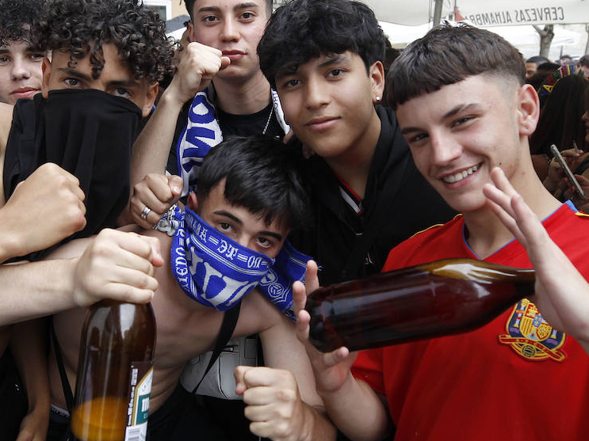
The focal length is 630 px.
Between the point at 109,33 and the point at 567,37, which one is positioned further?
the point at 567,37

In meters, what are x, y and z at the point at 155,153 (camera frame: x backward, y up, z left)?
(-2.27, 0.25, 0.51)

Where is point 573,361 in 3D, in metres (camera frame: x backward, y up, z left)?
(-1.50, -0.33, -0.64)

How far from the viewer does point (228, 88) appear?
108 inches

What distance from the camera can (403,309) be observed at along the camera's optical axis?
154cm

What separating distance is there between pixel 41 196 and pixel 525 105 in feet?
4.20

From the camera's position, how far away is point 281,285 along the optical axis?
2.36 m

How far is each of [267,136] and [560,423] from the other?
59.0 inches

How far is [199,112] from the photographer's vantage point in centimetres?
272

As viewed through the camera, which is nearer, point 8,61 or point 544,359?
point 544,359

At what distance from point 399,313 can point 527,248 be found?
0.39 meters

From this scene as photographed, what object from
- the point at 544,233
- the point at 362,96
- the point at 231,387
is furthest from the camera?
the point at 231,387

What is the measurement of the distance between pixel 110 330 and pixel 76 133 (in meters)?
0.59

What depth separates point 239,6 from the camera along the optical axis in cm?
273

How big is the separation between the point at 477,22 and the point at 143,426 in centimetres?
796

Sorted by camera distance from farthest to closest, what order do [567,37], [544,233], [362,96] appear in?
[567,37] > [362,96] > [544,233]

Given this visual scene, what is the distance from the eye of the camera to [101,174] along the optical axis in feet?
5.91

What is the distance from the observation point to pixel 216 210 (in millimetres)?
2139

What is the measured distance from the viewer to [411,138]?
1.74m

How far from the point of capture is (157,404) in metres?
2.55

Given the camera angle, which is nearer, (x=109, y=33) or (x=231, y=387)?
(x=109, y=33)

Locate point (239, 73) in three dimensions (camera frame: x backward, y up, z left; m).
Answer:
(-2.69, 0.64, 0.24)

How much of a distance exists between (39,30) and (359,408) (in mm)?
1541
